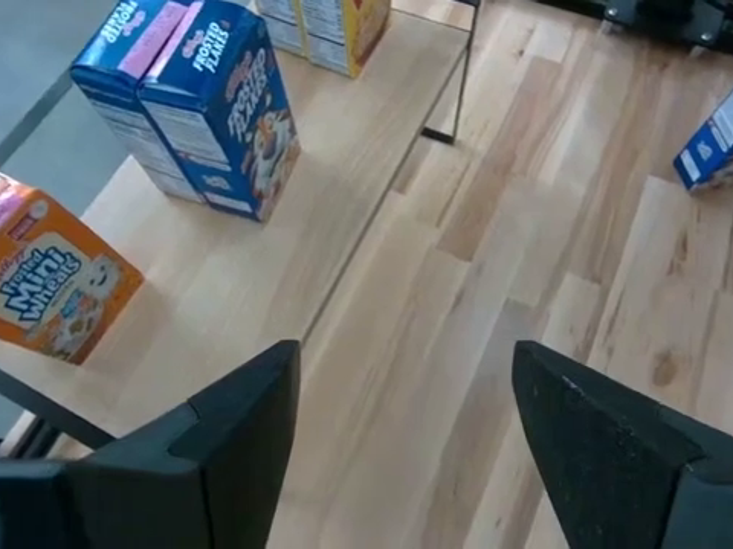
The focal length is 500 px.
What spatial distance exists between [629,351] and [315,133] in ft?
1.117

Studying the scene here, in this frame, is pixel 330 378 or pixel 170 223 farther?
pixel 330 378

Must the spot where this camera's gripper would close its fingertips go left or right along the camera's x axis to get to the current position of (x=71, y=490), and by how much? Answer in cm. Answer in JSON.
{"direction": "left", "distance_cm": 3.3}

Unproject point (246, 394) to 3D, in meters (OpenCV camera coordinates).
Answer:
(-0.019, 0.019, 0.078)

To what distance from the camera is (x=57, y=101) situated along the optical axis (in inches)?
68.60

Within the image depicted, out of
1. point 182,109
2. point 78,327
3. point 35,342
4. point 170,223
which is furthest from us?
point 170,223

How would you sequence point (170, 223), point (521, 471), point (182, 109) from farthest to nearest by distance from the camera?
point (521, 471), point (170, 223), point (182, 109)

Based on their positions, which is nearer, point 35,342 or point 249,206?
point 35,342

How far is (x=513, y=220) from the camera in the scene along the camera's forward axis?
0.509m

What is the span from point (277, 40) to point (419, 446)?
0.364 metres

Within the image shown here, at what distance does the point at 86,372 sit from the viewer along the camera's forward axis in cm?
31.7

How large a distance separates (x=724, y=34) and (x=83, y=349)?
720 mm

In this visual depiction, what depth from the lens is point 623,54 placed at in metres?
0.587

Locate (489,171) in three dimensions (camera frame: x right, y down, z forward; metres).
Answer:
(0.133, -0.111, 0.534)

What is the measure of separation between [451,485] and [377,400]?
9.5cm

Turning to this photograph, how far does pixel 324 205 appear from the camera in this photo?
35.8cm

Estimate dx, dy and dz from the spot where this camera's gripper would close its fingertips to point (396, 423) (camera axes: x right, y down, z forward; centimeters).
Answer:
(1.6, 11.2, 32.9)

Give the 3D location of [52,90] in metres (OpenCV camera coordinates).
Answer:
(-1.123, -0.659, 1.762)

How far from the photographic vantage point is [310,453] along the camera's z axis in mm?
432

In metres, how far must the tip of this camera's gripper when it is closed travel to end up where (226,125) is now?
0.207

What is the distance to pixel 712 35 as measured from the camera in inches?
21.98

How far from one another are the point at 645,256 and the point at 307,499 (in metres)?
0.393

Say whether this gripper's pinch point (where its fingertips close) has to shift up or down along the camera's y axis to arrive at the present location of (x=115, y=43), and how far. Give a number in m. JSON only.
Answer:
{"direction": "up", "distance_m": 0.142}

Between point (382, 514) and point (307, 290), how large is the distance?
0.212m

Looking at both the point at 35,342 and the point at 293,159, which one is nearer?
the point at 35,342

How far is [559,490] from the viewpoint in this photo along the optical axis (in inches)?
3.37

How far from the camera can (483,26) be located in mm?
617
